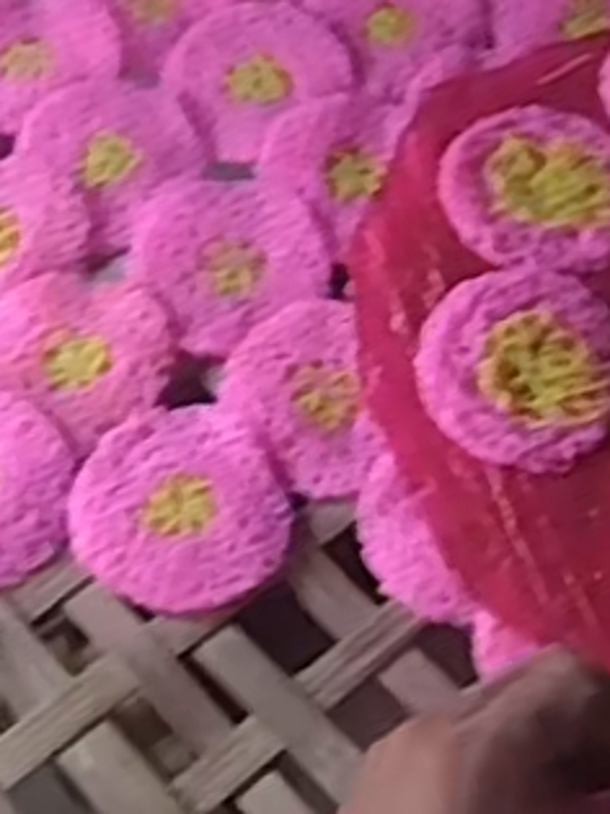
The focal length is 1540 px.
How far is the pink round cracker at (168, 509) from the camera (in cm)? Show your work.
Endpoints: (68, 512), (295, 512)
Real span ~ 8.4 cm
Span in pixels = 295 - 68 = 227 px
Depth = focal length * real span / span in pixels = 1540 * 8.4 / 227 = 57.0 cm
